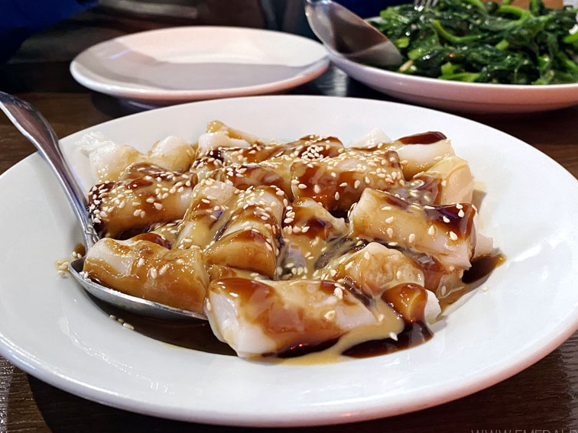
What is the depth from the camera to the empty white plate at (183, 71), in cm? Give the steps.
Edge pixels: (70, 74), (325, 49)
Actual size across the line of sight: about 18.9 cm
Size in pixels = sqrt((325 - 70)^2 + (74 - 49)^2) = 256 px
Focal length: about 680 px
Distance from the camera = focal length * actual size / size in pixels = 680 * 18.9 / 256 = 50.2 cm
